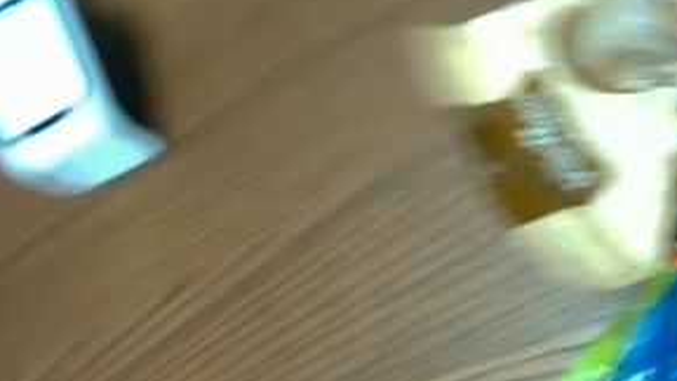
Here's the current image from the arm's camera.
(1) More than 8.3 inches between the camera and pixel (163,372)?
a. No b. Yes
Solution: b
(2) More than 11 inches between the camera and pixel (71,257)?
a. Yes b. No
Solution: a
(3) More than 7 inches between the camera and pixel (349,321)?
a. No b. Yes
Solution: b
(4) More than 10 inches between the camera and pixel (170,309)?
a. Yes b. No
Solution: a
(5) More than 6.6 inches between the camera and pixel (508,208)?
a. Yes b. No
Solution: a
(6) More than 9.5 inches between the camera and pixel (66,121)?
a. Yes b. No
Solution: a
